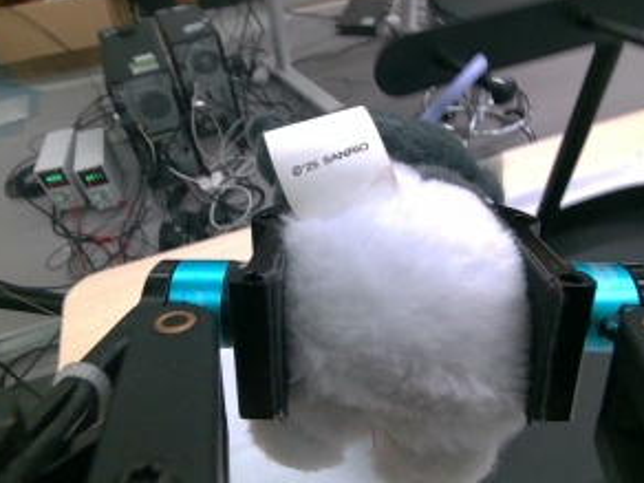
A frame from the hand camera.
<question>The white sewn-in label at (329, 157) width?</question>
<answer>about 0.021 m</answer>
